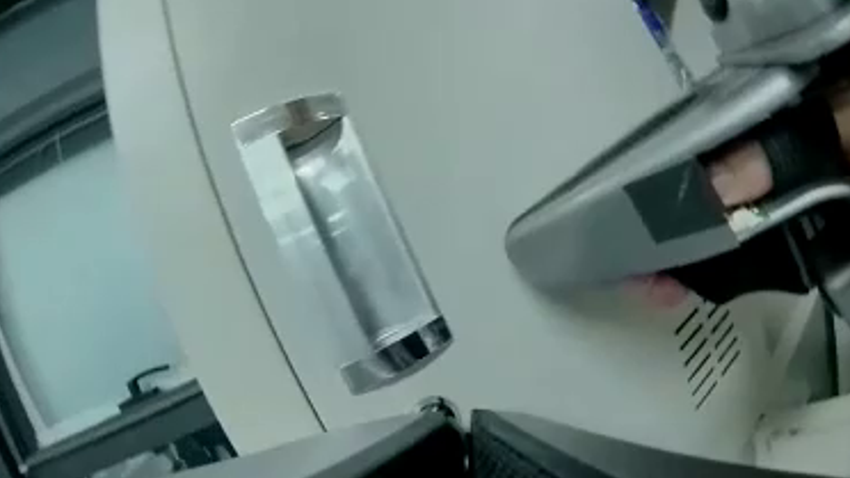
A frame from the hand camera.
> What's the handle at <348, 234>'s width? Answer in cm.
4.0 centimetres
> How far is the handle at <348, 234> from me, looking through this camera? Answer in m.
0.118 metres
